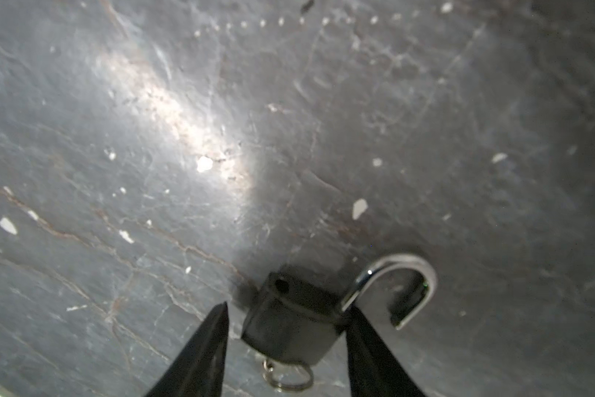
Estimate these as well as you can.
> More than 7 centimetres wide: is that true of the dark padlock at [295, 322]? True or false?
False.
> Say the depth of the dark padlock at [295, 322].
8.6 centimetres.
